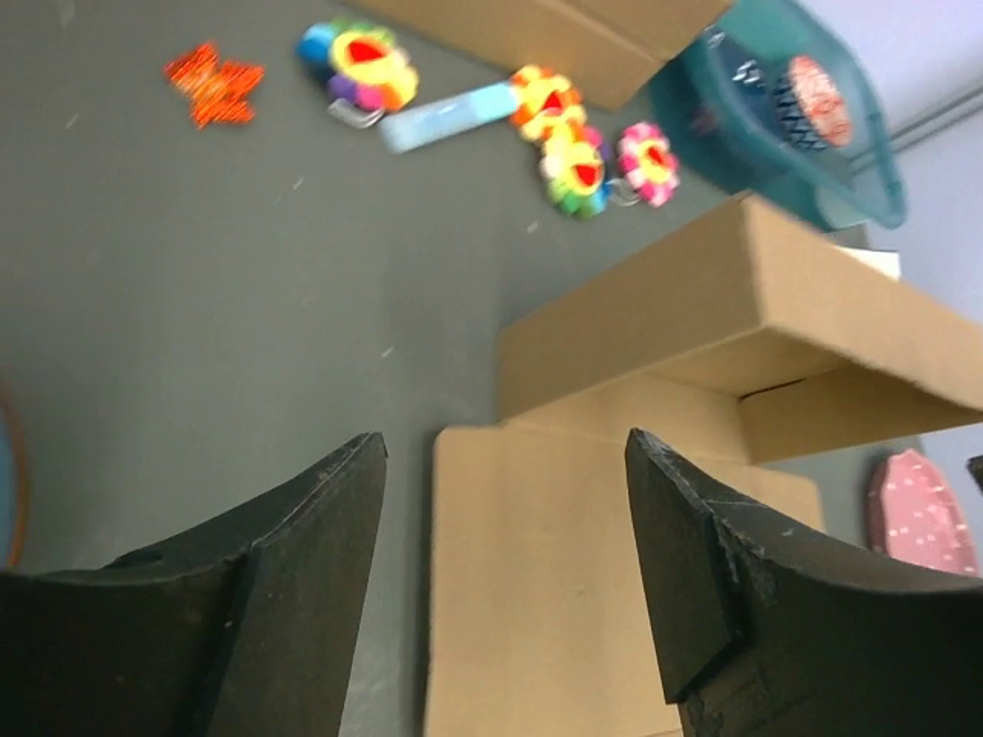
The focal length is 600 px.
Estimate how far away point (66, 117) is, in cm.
27.4
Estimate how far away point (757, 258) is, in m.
0.24
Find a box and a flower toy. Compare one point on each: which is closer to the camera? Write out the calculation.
Box: at (765, 349), depth ≈ 41.8 cm
Flower toy: at (650, 168), depth ≈ 51.5 cm
Depths: 41.8 < 51.5
Closer to the camera: box
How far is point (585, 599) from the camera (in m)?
0.37
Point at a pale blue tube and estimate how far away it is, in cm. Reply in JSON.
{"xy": [410, 129], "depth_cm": 37.4}
